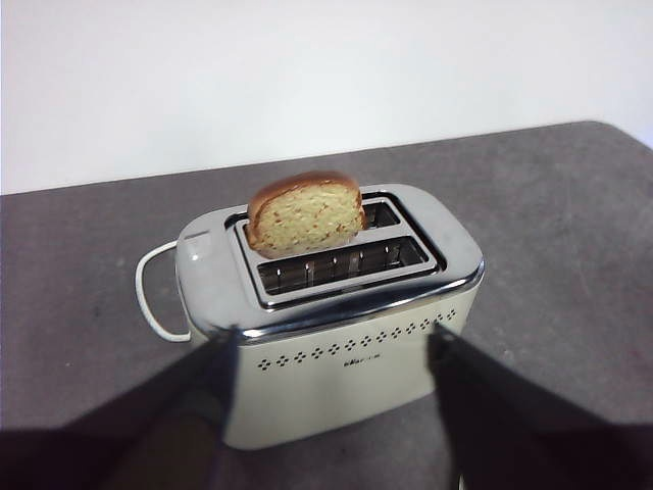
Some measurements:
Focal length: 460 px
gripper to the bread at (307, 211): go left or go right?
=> That's left.
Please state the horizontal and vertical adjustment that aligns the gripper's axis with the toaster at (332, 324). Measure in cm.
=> Move 0.1 cm left and 10.0 cm down.
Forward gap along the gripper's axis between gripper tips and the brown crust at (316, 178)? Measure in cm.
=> The brown crust at (316, 178): 26.8 cm.
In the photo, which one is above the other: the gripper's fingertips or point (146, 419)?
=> The gripper's fingertips appear above point (146, 419) in the photo.
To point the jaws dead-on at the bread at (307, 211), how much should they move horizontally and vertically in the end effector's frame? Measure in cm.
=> It's 2.2 cm left and 4.0 cm down.
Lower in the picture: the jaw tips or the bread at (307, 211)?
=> In the picture, the jaw tips appear lower than the bread at (307, 211).
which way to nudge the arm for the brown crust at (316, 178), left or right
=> I'm going with left.
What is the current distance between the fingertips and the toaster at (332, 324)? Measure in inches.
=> Approximately 8.1 in.
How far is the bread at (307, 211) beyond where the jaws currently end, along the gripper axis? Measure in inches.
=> Around 10.5 in forward.
